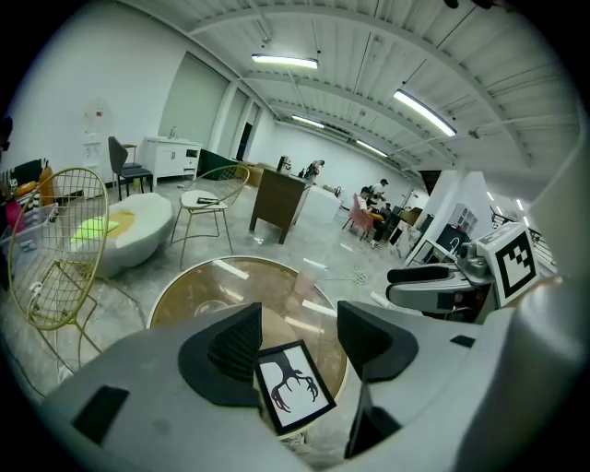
the spot at (398, 128) z-depth ... 2.35 m
farther from viewpoint the spot at (400, 237) vs the spot at (270, 182) ... The spot at (400, 237)
farther from camera (the spot at (375, 144) vs the spot at (347, 115)) ... The spot at (375, 144)
more remote of the spot at (415, 243) and the spot at (378, 173) ... The spot at (378, 173)
the spot at (347, 115) → the spot at (398, 128) length ... 1.43 m
